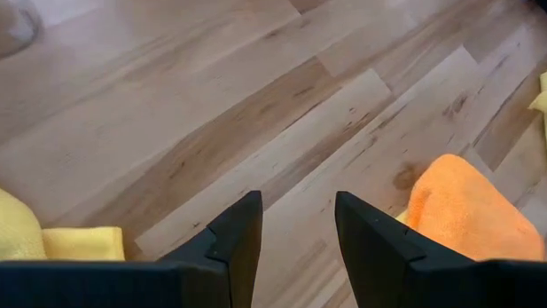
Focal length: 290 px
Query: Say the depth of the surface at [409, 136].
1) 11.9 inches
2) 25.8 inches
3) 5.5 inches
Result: 1
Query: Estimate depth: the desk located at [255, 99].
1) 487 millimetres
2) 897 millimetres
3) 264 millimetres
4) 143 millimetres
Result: 3
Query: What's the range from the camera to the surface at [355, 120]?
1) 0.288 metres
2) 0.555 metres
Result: 1
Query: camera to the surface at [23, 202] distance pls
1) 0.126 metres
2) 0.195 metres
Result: 2
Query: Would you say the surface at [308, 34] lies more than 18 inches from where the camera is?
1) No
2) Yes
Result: 1
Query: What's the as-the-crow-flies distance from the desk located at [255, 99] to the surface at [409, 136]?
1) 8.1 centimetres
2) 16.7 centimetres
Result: 2
